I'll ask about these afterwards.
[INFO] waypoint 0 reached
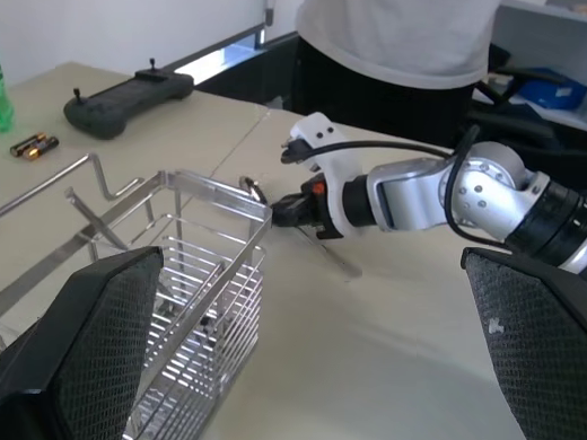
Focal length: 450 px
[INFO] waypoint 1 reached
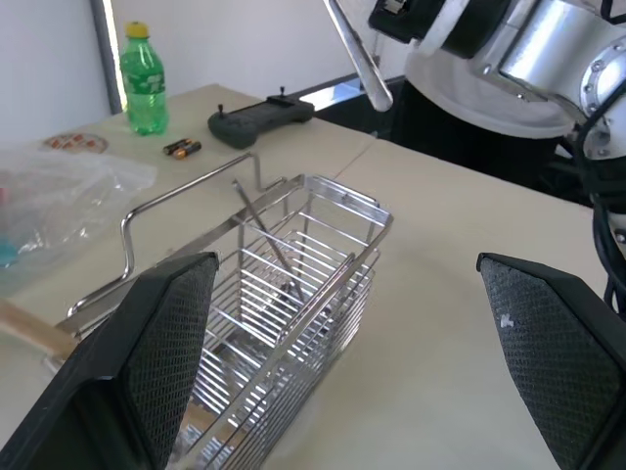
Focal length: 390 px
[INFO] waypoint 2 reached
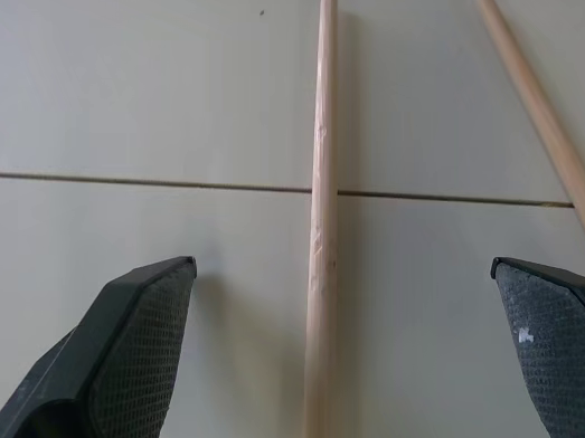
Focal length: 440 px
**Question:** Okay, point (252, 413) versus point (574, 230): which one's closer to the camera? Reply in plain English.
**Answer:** Closer: point (252, 413)

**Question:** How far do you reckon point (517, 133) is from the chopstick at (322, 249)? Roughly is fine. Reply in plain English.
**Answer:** Just about 7 centimetres.

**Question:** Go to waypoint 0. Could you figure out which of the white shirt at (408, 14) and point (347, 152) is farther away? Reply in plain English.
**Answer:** Probably the white shirt at (408, 14).

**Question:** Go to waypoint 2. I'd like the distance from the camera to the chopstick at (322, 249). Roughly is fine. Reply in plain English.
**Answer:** Looks like 11 centimetres.

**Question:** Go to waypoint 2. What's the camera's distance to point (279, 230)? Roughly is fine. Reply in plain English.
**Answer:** Close to 11 centimetres.

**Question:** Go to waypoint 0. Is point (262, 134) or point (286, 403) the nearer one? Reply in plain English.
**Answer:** Should be point (286, 403).

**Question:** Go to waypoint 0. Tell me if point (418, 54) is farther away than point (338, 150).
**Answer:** Yes.

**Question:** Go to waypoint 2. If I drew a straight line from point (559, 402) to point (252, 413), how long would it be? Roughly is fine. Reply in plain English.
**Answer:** Best guess: 6 centimetres.

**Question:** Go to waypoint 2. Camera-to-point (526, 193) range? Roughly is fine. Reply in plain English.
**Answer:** Point (526, 193) sits about 12 centimetres away.

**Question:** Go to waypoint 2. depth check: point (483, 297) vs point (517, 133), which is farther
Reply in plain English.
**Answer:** Point (517, 133) lies farther out.

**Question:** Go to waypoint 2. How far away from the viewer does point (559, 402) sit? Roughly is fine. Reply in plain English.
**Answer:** Somewhere near 7 centimetres.

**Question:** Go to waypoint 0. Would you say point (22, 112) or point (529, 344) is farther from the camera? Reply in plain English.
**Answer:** Point (22, 112) sits farther back.

